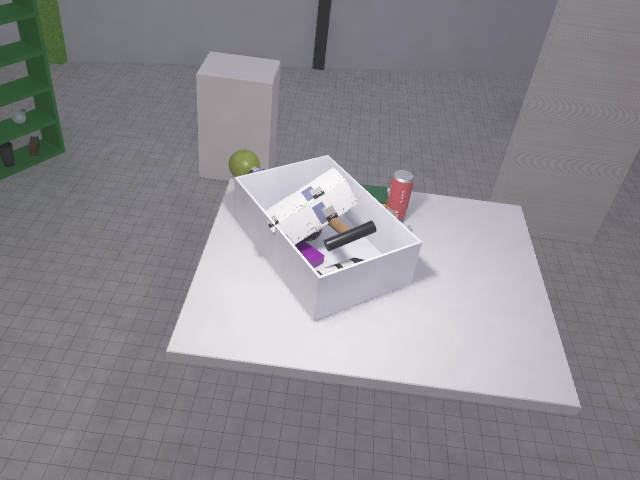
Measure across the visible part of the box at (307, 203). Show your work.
Real span ~ 9.5 cm
Opposite edges: (299, 190), (322, 226)
Span in the image = sqrt((322 - 299)**2 + (226 - 190)**2) = 43 px
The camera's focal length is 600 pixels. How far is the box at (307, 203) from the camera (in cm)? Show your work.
Distance = focal length * real span / span in the image = 600 * 9.5 / 43 = 132.6 cm
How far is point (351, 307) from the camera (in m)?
1.276
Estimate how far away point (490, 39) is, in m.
4.058
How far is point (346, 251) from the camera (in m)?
1.413
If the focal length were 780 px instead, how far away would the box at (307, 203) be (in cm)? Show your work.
Distance = focal length * real span / span in the image = 780 * 9.5 / 43 = 172.3 cm
